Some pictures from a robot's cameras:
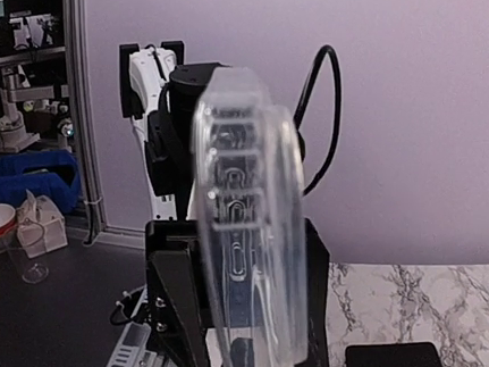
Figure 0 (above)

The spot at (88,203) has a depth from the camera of 799 millimetres.
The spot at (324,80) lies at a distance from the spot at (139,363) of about 542 millimetres.
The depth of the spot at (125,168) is 772 millimetres.
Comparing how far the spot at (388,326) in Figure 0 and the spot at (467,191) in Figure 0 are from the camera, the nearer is the spot at (388,326) in Figure 0.
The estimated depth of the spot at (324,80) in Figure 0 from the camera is 647 millimetres.
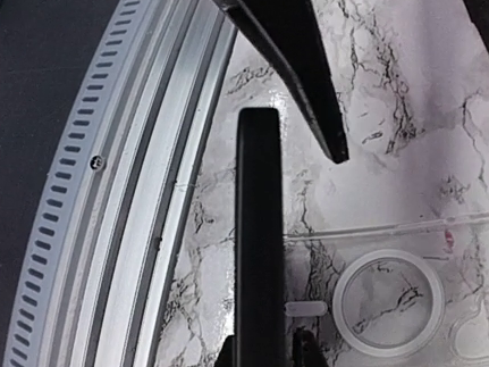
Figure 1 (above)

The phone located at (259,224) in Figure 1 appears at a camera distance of 67 millimetres.
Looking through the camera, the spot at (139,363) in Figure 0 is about 523 millimetres away.
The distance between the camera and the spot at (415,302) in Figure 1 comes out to 175 millimetres.
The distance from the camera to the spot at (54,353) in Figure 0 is 521 millimetres.
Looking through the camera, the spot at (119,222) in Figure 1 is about 245 millimetres away.
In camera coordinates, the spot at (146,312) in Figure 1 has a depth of 219 millimetres.
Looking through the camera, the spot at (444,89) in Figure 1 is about 203 millimetres away.
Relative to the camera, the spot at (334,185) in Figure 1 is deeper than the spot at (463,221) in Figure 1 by 28 millimetres.
